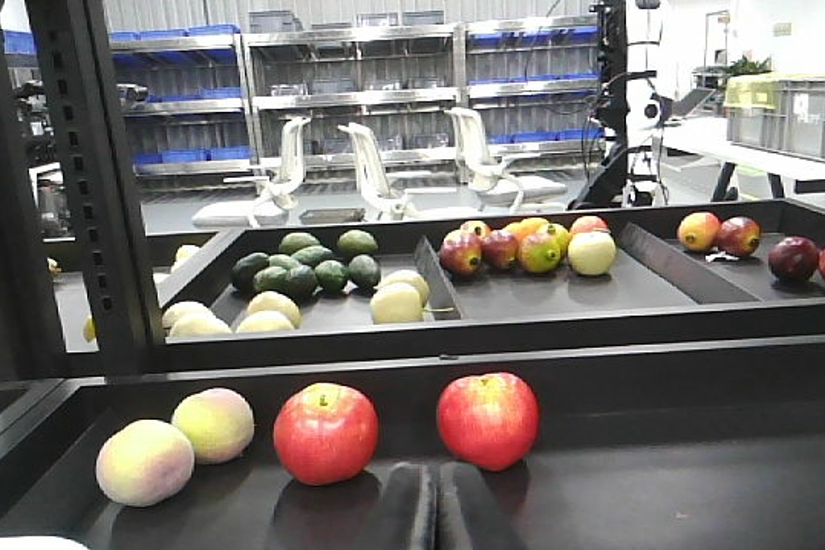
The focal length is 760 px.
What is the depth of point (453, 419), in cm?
70.8
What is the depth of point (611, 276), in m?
1.348
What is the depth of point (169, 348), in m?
0.898
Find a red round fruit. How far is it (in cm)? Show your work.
Pixel: (325, 428)
Edge pixels: (273, 434), (377, 434)
Apparent span = 377 - 273 = 104 px
Actual span ≈ 9.5 cm
Distance from the camera = focal length · actual span / apparent span = 760 · 9.5 / 104 = 69.4 cm
